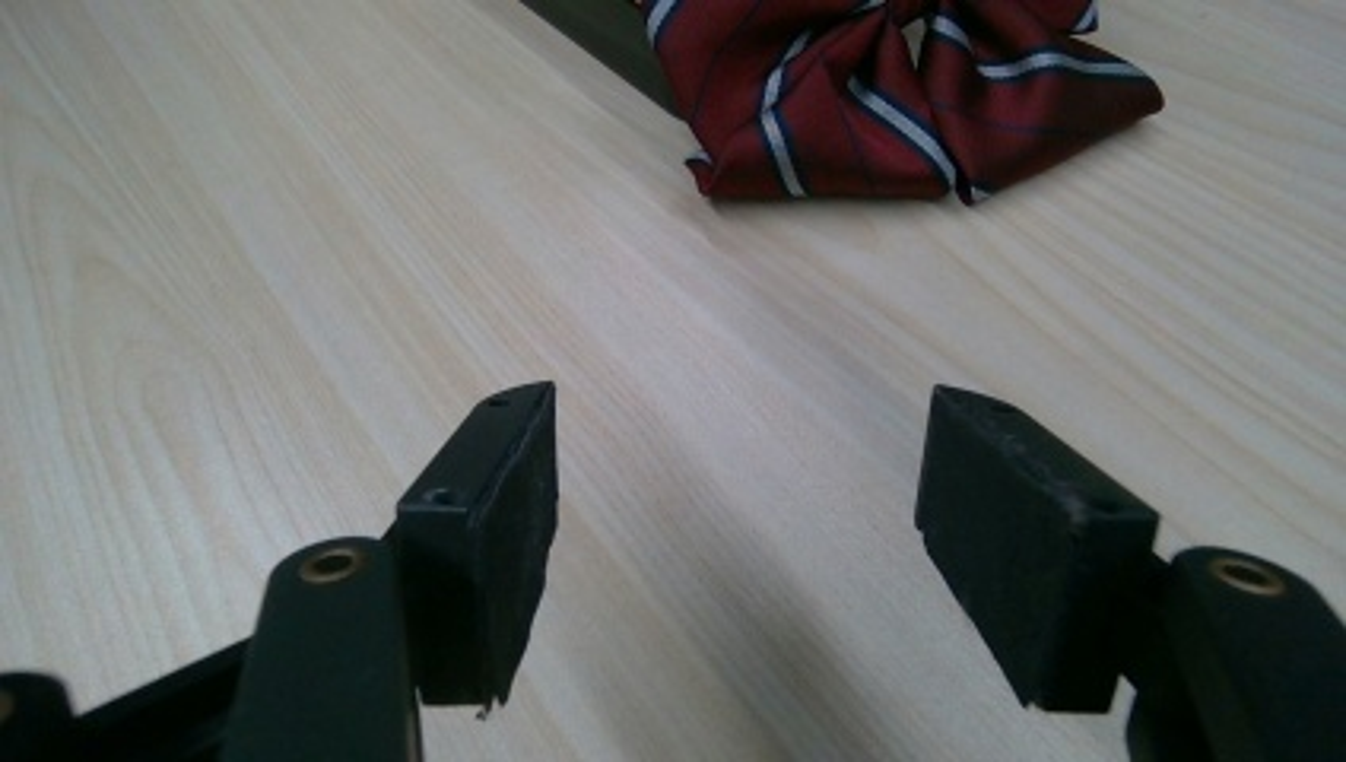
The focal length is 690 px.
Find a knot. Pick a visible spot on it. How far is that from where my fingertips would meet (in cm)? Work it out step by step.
Where the fingertips would meet: pixel (726, 420), depth ≈ 11.2 cm
Knot: pixel (823, 115), depth ≈ 17.6 cm
Ahead = object depth − fingertip depth = 17.6 − 11.2 = 6.4 cm
Right of the fingertips ≈ 3.0 cm
Down from the fingertips ≈ -7.4 cm
Straight-line distance = √(ahead² + right² + down²) = √(6.4² + 3.0² + (-7.4)²) = 10.2 cm
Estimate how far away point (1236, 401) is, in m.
0.16
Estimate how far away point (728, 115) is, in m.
0.18
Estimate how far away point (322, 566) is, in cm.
6.7
